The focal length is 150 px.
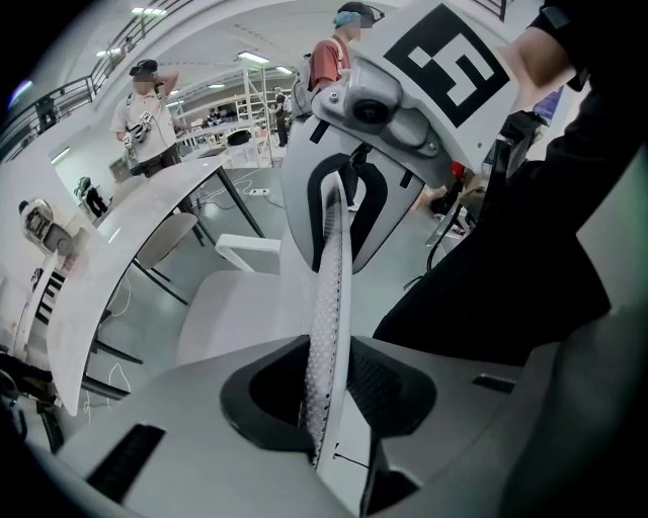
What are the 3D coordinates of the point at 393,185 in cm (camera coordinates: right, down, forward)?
(5.8, -6.4, 11.7)

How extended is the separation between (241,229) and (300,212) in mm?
1448

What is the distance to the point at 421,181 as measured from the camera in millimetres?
116

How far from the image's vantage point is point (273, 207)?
149.7 cm

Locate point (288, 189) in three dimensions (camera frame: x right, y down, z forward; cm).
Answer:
(-3.1, -6.0, 12.0)

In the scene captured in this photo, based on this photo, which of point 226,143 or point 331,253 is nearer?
point 331,253

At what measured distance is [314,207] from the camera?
12.5cm

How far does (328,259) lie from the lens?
0.380 ft

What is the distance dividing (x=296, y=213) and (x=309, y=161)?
4.7 centimetres

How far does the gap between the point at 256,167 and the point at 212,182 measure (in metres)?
0.741

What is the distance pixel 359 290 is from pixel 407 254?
57.4cm

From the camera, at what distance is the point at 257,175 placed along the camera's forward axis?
6.383ft

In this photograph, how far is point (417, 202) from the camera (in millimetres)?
1543

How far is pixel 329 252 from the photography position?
0.416ft

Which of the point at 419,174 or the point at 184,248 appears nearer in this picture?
the point at 419,174

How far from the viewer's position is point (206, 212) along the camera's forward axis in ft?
4.786

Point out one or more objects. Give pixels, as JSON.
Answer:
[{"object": "table", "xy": [110, 264]}, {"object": "seat", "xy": [228, 314]}]
